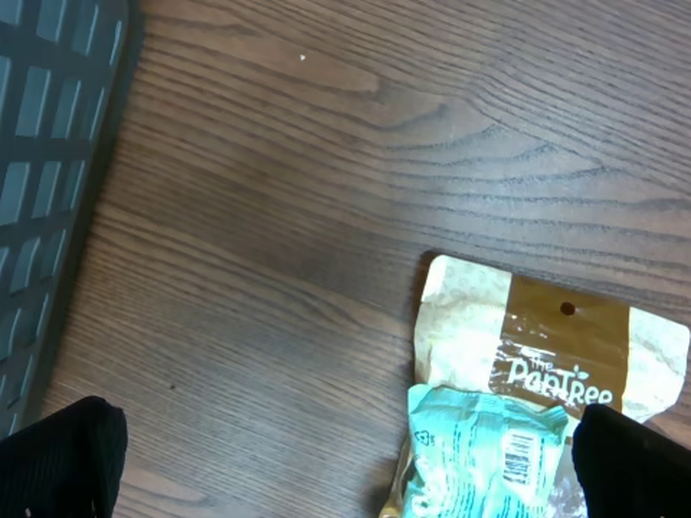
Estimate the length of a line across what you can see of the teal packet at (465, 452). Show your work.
Physical span: about 7.4 cm
Opposite edges: (413, 450), (561, 456)
Span in the image = sqrt((561 - 413)^2 + (456 - 450)^2) = 148 px
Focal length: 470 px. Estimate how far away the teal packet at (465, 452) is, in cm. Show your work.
Depth = focal length * physical span / span in the image = 470 * 7.4 / 148 = 23.5 cm
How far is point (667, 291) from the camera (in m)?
0.27
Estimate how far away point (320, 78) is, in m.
0.26
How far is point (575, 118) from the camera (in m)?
0.25
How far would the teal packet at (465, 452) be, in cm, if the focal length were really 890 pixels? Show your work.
Depth = focal length * physical span / span in the image = 890 * 7.4 / 148 = 44.5 cm
